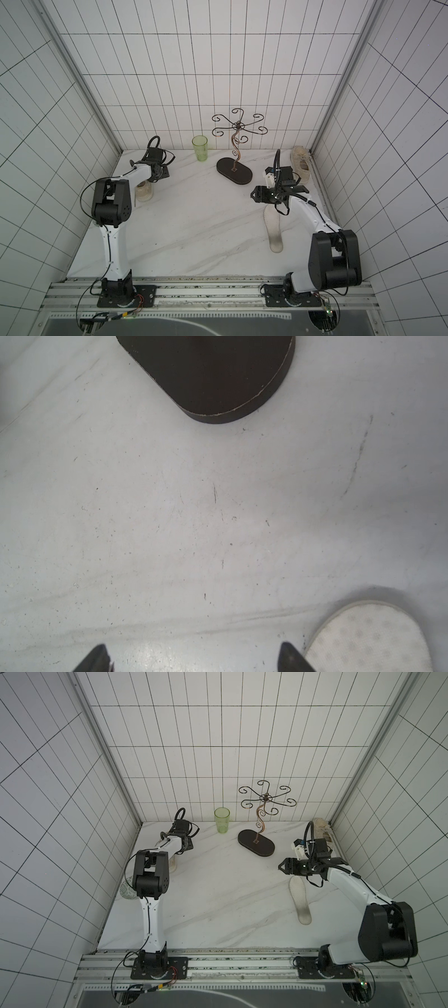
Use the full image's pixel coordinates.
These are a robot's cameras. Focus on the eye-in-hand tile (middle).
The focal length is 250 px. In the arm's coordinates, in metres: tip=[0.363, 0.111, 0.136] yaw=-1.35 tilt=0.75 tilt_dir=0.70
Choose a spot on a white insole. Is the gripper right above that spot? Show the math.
White insole: pixel (373, 664)
Where the gripper would land: (252, 610)
Error right in the image ≈ 0.080 m
Error up in the image ≈ -0.027 m
Image right, in the arm's axes = (cos(yaw), sin(yaw)) = (cos(-1.35), sin(-1.35)) = (0.219, -0.976)
Image up, in the arm's axes = (-sin(yaw), cos(yaw)) = (0.976, 0.219)
Move = error right · image right + error up · image up = 0.080 · (0.219, -0.976) + (-0.027) · (0.976, 0.219) = (-0.009, -0.084) m
Target = tip + move = (0.363, 0.111) + (-0.009, -0.084) = (0.354, 0.027) m
Distance to move = √((-0.009)² + (-0.084)²) = 0.084 m
Lined up (within 0.02 m)? 0.084 ≥ 0.02, so no
